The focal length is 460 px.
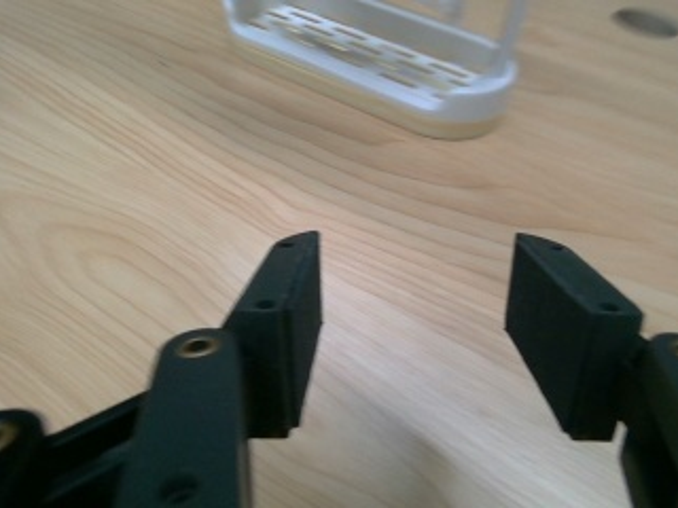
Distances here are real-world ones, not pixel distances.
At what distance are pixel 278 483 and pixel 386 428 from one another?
0.03 m

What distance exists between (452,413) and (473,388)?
0.01 meters

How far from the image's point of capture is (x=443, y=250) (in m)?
0.17

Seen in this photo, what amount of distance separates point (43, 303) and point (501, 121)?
0.21 meters

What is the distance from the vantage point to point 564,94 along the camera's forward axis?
251mm

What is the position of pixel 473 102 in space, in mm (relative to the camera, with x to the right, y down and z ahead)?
(62, -69, 206)

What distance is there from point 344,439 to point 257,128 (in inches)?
6.00

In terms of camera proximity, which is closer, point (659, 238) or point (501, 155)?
point (659, 238)

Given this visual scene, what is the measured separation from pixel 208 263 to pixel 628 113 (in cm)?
23.2

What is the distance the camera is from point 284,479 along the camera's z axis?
0.12m

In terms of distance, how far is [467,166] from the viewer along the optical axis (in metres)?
0.21

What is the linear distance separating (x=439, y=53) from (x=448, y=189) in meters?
0.10

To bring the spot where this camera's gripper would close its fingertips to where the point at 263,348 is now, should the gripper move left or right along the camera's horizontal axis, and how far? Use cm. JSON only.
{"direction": "left", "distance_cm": 3.0}

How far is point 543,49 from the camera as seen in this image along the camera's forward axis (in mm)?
287

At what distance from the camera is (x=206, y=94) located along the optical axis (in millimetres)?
243

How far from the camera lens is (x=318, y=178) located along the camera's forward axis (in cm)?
20.2

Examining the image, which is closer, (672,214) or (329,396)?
(329,396)

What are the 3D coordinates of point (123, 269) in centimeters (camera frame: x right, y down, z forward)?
(-7.6, 0.6, 17.1)

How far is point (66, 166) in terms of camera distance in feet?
0.68

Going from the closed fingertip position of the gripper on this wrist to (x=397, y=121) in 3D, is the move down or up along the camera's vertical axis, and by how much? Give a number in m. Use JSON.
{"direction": "up", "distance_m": 0.071}

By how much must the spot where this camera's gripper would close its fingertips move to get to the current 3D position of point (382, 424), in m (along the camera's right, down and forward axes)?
(-0.006, 0.043, 0.023)

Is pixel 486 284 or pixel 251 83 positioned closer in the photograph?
pixel 486 284

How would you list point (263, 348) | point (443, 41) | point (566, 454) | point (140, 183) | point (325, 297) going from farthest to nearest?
point (443, 41), point (140, 183), point (325, 297), point (566, 454), point (263, 348)

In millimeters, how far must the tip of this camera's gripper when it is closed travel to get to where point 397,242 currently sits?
68

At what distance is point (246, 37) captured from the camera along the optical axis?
0.25m

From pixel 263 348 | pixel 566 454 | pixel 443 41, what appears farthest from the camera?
pixel 443 41

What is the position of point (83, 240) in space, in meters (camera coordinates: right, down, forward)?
(-0.095, -0.005, 0.180)
